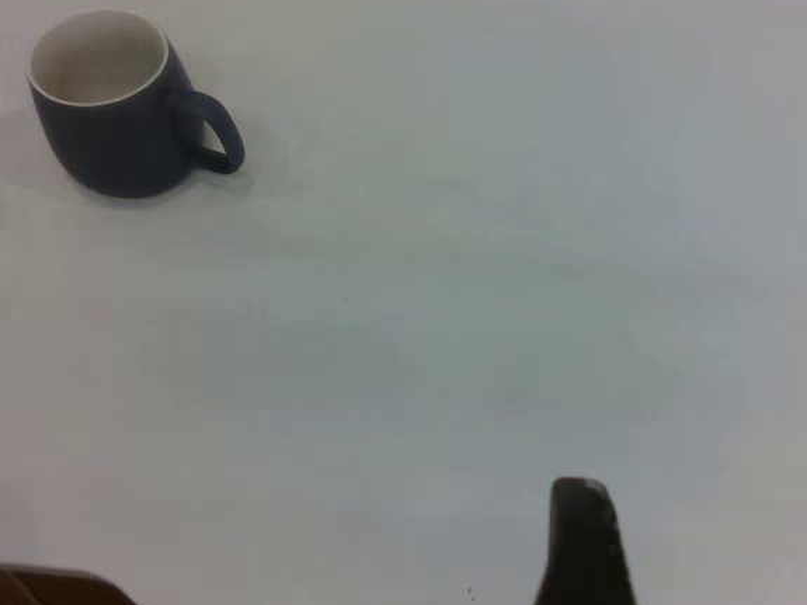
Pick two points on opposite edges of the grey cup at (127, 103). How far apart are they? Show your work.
Physical span ≈ 9.0 cm
Edges: (47, 135), (189, 80)
Span in pixels = sqrt((189 - 47)^2 + (135 - 80)^2) = 152 px
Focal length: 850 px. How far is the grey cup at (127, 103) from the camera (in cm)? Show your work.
Distance from the camera = focal length * physical span / span in pixels = 850 * 9.0 / 152 = 50.3 cm
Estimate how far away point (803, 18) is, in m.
0.651
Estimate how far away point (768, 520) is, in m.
0.470
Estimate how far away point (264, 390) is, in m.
0.497
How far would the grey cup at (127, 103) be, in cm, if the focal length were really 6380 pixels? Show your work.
Distance from the camera = focal length * physical span / span in pixels = 6380 * 9.0 / 152 = 377.8 cm
